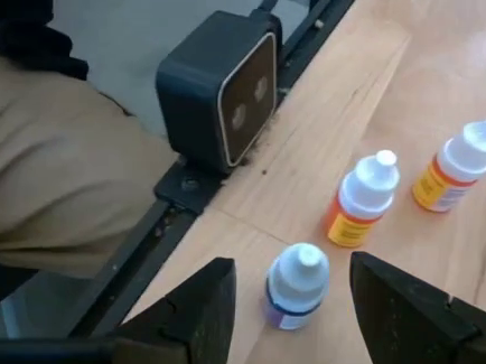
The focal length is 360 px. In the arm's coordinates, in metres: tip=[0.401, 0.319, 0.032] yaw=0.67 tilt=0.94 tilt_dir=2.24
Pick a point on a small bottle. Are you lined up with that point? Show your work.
Small bottle: at (295, 285)
Spot straight below the gripper: (294, 265)
Error right in the image ~ 0.000 m
Error up in the image ~ -0.005 m
Image right, in the arm's axes = (cos(yaw), sin(yaw)) = (cos(0.67), sin(0.67)) = (0.784, 0.621)
Image up, in the arm's axes = (-sin(yaw), cos(yaw)) = (-0.621, 0.784)
Move = error right * image right + error up * image up = 0.000 * (0.784, 0.621) + (-0.005) * (-0.621, 0.784) = (0.003, -0.004) m
Goal = tip + move = (0.401, 0.319) + (0.003, -0.004) = (0.404, 0.315) m
Length of the move = sqrt(0.003**2 + (-0.004)**2) = 0.005 m
Lined up (within 0.02 m)? 0.005 < 0.02, so yes
